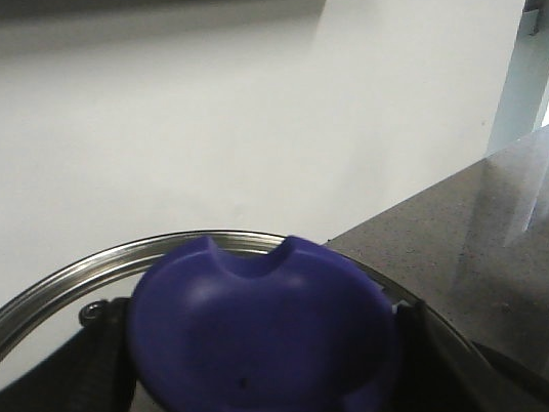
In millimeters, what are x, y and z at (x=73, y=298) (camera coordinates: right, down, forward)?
(-71, 33, 180)

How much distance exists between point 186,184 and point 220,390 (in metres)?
0.316

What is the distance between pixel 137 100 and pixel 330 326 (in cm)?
27.8

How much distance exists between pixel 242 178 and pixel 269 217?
2.52 inches

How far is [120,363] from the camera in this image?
9.7 cm

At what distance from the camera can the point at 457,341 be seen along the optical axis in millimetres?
93

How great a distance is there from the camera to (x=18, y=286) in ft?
1.106

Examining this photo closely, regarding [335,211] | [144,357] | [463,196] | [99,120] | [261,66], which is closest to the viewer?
[144,357]

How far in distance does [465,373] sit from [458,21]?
584 mm

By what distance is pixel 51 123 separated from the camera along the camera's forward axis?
12.21 inches

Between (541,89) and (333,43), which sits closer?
(333,43)

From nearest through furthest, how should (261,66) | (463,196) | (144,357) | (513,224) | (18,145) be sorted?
(144,357) → (18,145) → (261,66) → (513,224) → (463,196)

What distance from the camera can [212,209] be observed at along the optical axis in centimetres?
43.4

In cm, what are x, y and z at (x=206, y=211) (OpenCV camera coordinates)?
(-5.8, 0.5, 42.9)

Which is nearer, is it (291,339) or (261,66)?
(291,339)

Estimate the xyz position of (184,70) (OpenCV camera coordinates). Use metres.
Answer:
(-0.065, -0.098, 0.363)

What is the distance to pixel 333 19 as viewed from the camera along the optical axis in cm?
44.8

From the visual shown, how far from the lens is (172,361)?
99 millimetres

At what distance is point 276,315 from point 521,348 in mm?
425

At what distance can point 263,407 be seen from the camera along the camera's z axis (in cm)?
9.7

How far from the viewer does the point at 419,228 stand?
61.8 centimetres

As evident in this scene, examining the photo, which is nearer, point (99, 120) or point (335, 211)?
point (99, 120)

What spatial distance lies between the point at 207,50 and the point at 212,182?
10.9 cm
